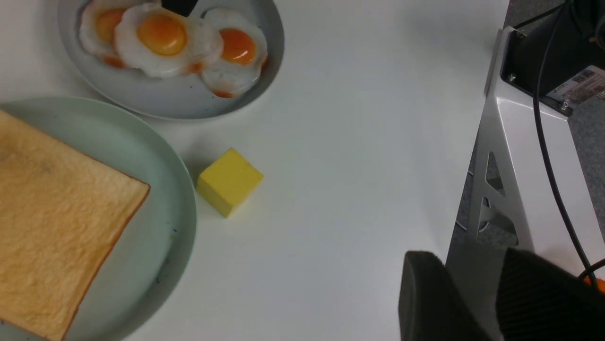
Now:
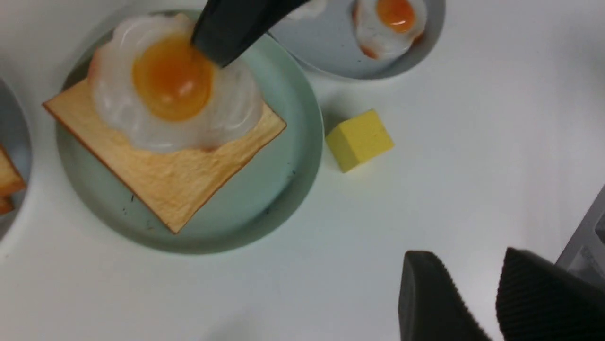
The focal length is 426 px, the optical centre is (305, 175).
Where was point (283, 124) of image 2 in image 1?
[146, 186]
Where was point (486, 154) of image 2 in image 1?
[360, 150]
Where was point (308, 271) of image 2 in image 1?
[218, 325]
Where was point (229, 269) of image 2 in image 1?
out of view
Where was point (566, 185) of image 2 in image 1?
[441, 155]
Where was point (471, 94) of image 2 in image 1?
[330, 98]
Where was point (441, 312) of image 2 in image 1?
on the gripper
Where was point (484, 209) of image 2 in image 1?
[373, 202]
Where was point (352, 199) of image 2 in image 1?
[243, 237]
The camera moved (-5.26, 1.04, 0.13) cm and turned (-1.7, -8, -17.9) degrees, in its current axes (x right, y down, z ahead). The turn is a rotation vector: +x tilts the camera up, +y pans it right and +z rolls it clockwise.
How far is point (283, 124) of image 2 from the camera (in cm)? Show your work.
Same point in image 1: (146, 186)
Lens distortion: small
Without the rotation = (146, 186) rotated by (1.7, 8, 17.9) degrees = (216, 135)
Parallax in x = 216 - 283 = -67 px
Pixels from centre = 216 - 305 = -89 px
Depth = (focal length * move right - pixels from centre * move ahead) / parallax = (426 * (-5.26) - (-89) * 0.13) / (-67) = (-2240.76 - (-11.57)) / (-67) = -2229.19 / (-67) = 33.3 cm
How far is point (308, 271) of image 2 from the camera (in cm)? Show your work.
Same point in image 1: (218, 325)
Lens distortion: small
Without the rotation = (218, 325) rotated by (1.7, 8, 17.9) degrees = (240, 284)
Parallax in x = 240 - 308 = -68 px
Pixels from centre = 240 - 305 = -65 px
Depth = (focal length * move right - pixels from centre * move ahead) / parallax = (426 * (-5.26) - (-65) * 0.13) / (-68) = (-2240.76 - (-8.45)) / (-68) = -2232.31 / (-68) = 32.8 cm
